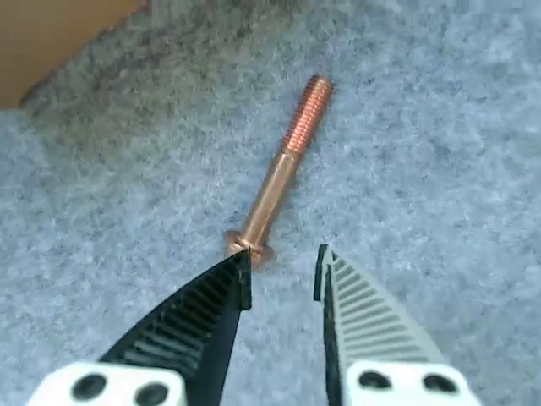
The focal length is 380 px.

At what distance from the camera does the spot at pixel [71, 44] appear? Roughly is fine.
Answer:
Approx. 127 mm.
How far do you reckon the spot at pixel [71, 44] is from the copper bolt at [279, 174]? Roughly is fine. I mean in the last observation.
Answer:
Approx. 81 mm.
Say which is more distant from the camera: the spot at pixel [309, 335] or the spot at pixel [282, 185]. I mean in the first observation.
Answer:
The spot at pixel [309, 335].
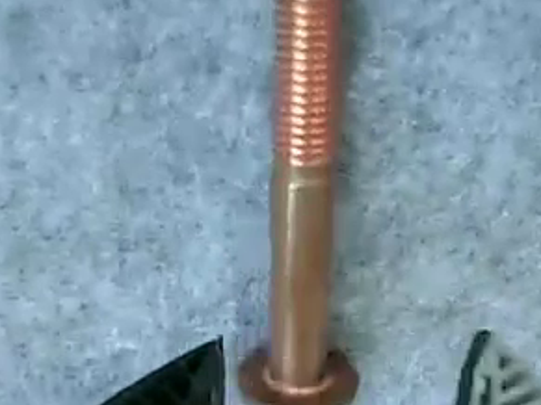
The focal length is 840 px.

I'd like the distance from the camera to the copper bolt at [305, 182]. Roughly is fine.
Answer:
Approx. 122 mm.
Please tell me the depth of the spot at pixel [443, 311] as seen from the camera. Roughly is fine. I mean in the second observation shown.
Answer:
Approx. 144 mm.
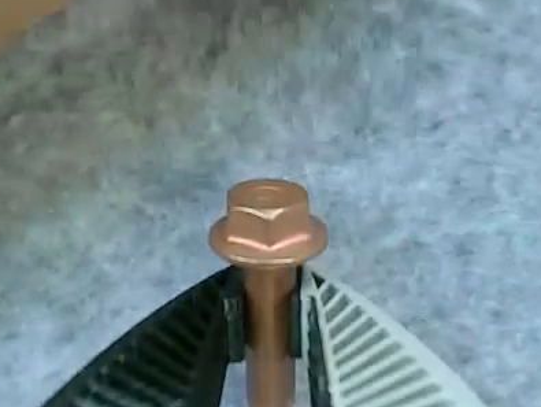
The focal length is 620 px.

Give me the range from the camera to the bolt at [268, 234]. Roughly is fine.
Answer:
Approx. 103 mm.
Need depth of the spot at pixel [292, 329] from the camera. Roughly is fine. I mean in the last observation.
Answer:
Approx. 111 mm.
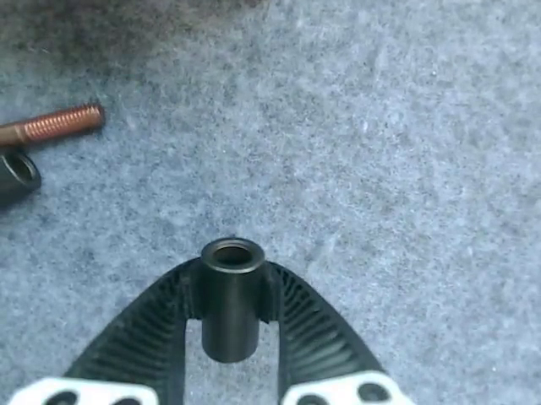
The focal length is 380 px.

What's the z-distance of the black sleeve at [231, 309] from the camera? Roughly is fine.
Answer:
Approx. 114 mm.
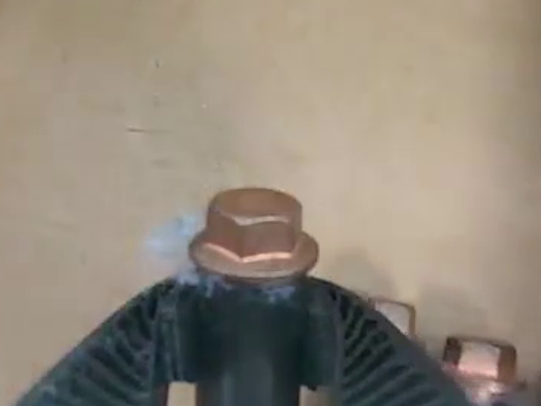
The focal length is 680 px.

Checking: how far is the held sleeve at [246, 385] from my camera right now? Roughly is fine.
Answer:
Approx. 115 mm.
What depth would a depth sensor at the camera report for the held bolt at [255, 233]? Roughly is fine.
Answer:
Approx. 109 mm.
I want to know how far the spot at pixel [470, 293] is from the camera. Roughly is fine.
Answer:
Approx. 176 mm.
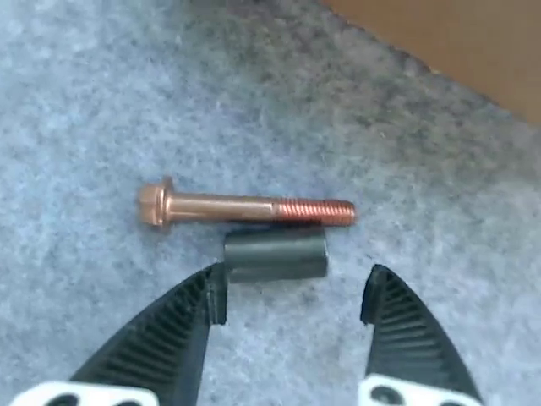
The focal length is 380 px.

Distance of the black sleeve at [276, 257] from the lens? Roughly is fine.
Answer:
Approx. 134 mm.
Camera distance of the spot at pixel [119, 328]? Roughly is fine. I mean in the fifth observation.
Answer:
Approx. 108 mm.
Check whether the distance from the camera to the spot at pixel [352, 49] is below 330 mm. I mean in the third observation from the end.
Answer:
Yes.
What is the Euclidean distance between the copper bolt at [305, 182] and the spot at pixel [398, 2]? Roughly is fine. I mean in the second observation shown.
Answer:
Approx. 28 mm.
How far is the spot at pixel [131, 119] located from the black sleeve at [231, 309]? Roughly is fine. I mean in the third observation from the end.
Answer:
Approx. 90 mm.
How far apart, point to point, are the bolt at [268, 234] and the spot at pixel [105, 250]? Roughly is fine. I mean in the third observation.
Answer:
Approx. 49 mm.
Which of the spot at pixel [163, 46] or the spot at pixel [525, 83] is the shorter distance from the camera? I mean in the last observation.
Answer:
The spot at pixel [525, 83].
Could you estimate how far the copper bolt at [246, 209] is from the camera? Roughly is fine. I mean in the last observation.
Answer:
Approx. 136 mm.
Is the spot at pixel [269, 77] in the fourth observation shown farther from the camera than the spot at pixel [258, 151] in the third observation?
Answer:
Yes.
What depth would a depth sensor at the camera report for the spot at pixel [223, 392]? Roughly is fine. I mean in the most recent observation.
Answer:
Approx. 149 mm.
